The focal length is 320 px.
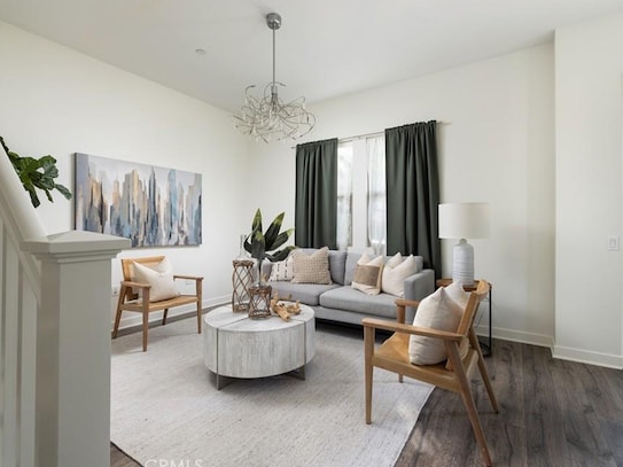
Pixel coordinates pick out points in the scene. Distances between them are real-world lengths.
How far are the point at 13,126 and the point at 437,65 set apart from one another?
4297 millimetres

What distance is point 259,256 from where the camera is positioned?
254 centimetres

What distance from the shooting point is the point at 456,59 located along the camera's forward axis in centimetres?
343

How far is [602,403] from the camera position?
2092 mm

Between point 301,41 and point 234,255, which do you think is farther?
point 234,255

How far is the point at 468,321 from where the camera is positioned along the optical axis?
166 centimetres

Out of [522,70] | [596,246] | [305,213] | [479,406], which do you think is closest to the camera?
[479,406]

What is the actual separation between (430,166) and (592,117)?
146cm

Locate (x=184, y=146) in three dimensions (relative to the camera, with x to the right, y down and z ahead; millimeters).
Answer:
(-1751, -1204, 4510)

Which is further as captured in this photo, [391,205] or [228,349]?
[391,205]

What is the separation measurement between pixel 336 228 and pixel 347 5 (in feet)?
8.51

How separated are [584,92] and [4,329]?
160 inches

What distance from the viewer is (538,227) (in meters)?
3.16

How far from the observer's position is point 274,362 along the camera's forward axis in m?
2.32

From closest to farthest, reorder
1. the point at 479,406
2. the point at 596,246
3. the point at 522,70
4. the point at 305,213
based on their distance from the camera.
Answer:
the point at 479,406
the point at 596,246
the point at 522,70
the point at 305,213

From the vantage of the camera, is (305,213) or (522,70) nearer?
(522,70)

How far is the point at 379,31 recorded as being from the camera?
2.96 m

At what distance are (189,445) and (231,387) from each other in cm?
64

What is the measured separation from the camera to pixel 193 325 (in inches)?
155

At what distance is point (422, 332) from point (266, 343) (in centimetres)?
112

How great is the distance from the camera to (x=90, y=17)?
9.54 ft

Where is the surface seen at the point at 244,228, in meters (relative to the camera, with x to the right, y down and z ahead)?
(-1.11, -0.08, 5.46)

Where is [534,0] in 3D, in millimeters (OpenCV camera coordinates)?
(1783, -1865, 2501)
